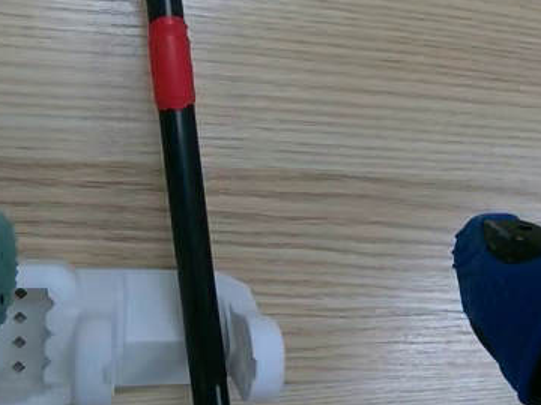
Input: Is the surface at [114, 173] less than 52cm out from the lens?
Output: Yes.
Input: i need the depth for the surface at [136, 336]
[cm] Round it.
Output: The depth is 19cm.
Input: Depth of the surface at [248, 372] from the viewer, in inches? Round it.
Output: About 7in from the camera.
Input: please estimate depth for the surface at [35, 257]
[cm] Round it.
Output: 20cm or so.
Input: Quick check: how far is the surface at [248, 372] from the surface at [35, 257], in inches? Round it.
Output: roughly 3in
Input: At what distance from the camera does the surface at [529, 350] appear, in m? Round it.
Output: I'd say 0.09m.
